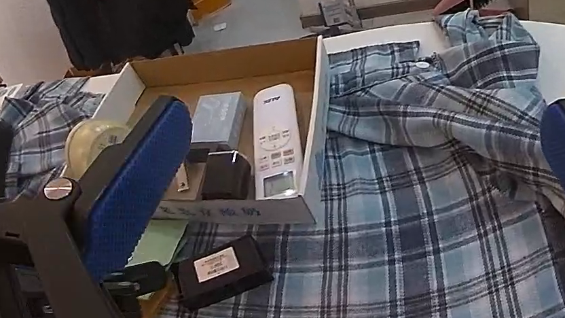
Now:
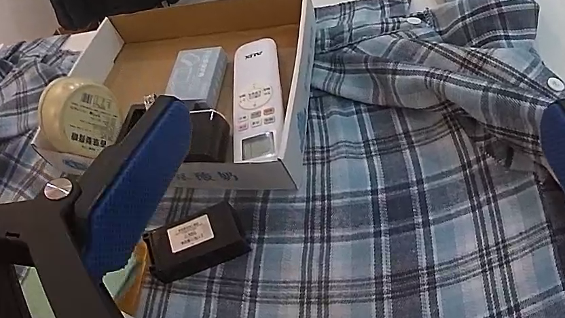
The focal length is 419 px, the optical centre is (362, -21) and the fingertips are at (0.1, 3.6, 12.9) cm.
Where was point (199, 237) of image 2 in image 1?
[224, 268]
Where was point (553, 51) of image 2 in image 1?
[555, 88]
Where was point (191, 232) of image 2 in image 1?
[216, 263]
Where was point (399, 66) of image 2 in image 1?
[409, 108]
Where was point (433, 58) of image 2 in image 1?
[441, 100]
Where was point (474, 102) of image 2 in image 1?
[478, 139]
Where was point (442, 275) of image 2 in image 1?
[452, 297]
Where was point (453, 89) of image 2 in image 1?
[459, 128]
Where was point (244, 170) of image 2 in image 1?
[265, 206]
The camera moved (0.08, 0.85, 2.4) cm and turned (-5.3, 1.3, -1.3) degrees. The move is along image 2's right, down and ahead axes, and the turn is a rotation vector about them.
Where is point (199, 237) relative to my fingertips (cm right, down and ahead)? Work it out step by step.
Match in image 1: (224, 268)
Lens distortion: too large to triangulate
Estimated depth ≈ 20.8 cm
Right of the camera ≈ -10.1 cm
Down from the camera ≈ 16.0 cm
Offset = (right, down, depth) − fingertips = (-10.1, 16.0, 20.8) − (0.1, 3.6, 12.9) = (-10.2, 12.4, 7.9) cm
Would closing now pinch that exact spot? no
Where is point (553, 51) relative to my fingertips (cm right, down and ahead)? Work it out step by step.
Match in image 1: (555, 88)
Lens distortion: too large to triangulate
Estimated depth ≈ 32.2 cm
Right of the camera ≈ 16.1 cm
Down from the camera ≈ 6.1 cm
Offset = (right, down, depth) − fingertips = (16.1, 6.1, 32.2) − (0.1, 3.6, 12.9) = (16.0, 2.5, 19.3) cm
Would closing now pinch that exact spot? no
